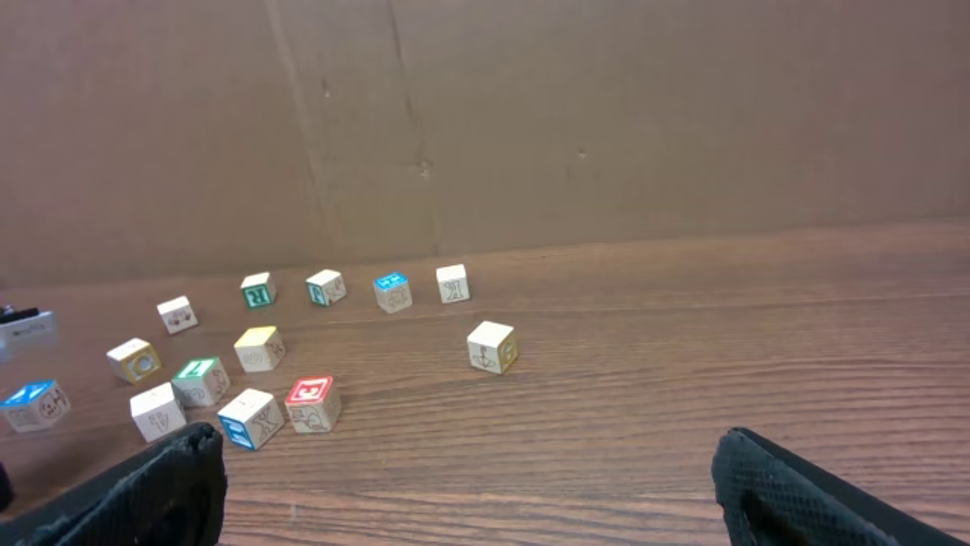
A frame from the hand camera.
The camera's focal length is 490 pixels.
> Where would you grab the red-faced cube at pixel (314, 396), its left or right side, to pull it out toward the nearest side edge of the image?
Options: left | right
left
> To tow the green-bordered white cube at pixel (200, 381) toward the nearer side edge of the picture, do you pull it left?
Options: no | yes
yes
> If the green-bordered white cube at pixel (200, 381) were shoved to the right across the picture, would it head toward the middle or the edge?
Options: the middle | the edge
the middle
